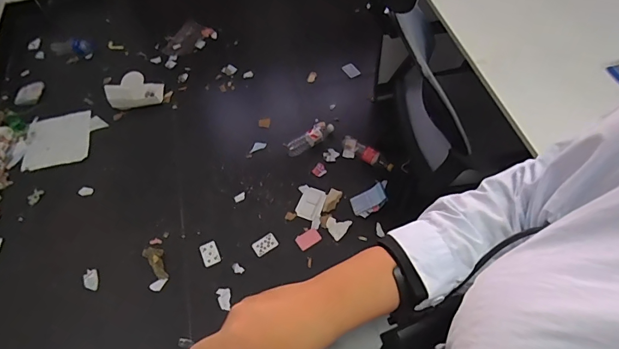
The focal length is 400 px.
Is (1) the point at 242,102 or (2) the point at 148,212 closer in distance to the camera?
(2) the point at 148,212

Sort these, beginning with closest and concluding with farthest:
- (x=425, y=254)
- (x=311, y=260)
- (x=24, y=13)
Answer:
(x=425, y=254) < (x=311, y=260) < (x=24, y=13)

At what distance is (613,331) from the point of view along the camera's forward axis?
17.9 centimetres

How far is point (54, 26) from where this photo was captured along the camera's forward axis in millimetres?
2090

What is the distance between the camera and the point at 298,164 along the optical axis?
1.57m

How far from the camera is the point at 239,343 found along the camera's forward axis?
1.014 feet

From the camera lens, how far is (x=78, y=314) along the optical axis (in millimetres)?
1288

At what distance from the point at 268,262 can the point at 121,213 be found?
0.58 meters

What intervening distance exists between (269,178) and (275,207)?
0.399 feet

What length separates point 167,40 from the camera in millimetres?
1961

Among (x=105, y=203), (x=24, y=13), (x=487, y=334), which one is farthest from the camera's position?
(x=24, y=13)

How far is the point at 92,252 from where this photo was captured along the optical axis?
4.641ft

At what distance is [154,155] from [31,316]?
67.4 centimetres

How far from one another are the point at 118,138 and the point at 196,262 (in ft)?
2.19

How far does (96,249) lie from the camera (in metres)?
1.42

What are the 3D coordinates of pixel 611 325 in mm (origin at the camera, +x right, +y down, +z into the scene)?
(135, 67, 181)

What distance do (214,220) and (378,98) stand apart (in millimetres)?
838

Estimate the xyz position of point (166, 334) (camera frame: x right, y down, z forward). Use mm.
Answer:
(-446, 499, 1258)

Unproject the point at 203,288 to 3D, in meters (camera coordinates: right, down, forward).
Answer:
(-0.349, 0.376, 1.330)

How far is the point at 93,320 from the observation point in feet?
4.17

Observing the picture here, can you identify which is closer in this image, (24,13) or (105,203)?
(105,203)

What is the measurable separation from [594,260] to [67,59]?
2.16 meters

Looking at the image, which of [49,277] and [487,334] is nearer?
[487,334]
